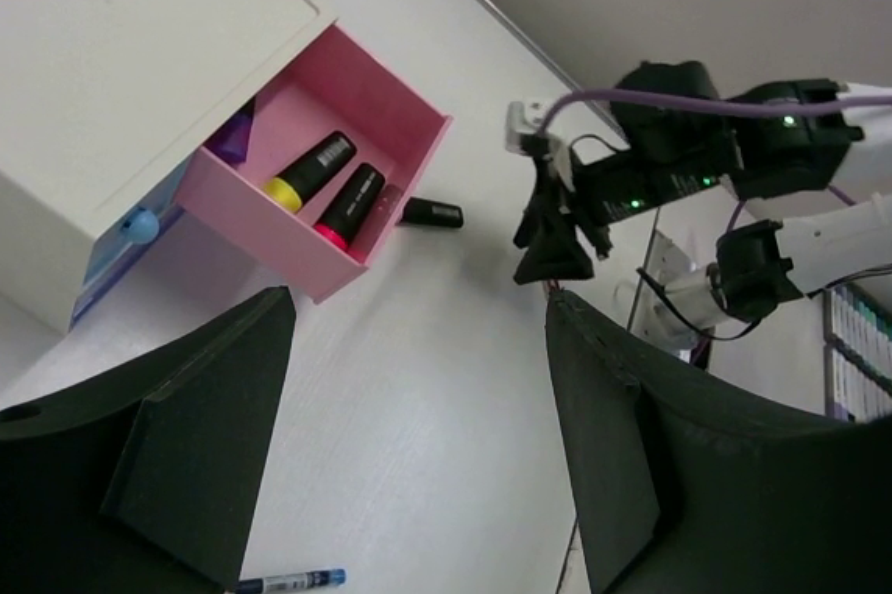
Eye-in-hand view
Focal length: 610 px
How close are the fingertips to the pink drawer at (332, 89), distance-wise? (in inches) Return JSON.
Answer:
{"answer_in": 13.6}
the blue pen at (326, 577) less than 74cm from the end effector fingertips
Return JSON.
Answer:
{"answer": true}
